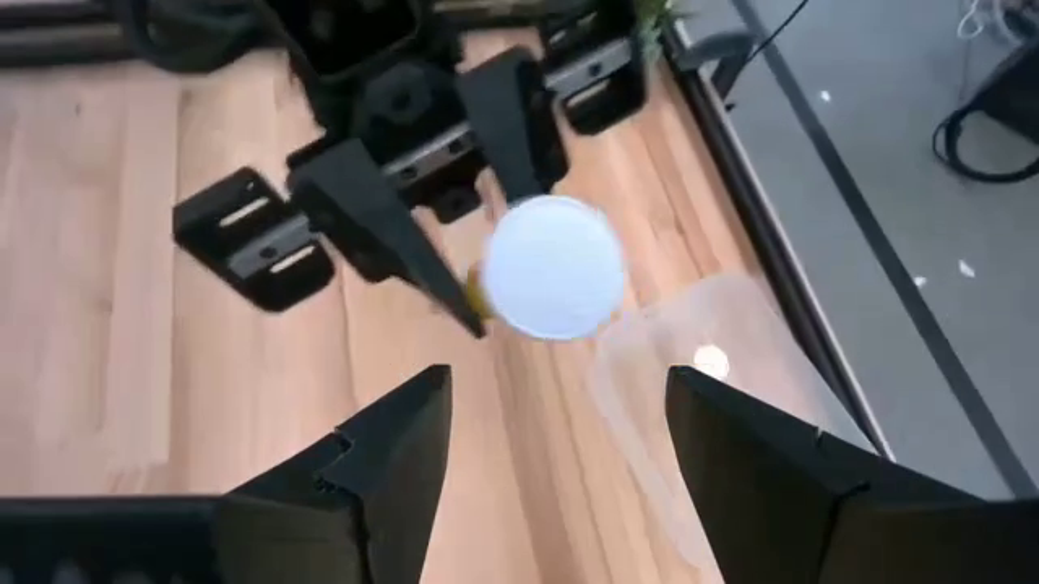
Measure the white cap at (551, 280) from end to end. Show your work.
Actual size ≈ 2.3 cm
Edges: (546, 339), (559, 196)
Size in the image = sqrt((559 - 546)^2 + (339 - 196)^2) = 144 px
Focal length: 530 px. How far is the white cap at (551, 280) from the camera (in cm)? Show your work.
Depth = focal length * actual size / size in the image = 530 * 2.3 / 144 = 8.5 cm
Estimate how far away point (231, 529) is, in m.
0.036
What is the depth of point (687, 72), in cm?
58.7
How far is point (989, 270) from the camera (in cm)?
161.2
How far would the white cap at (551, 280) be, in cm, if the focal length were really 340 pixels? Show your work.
Depth = focal length * actual size / size in the image = 340 * 2.3 / 144 = 5.4 cm
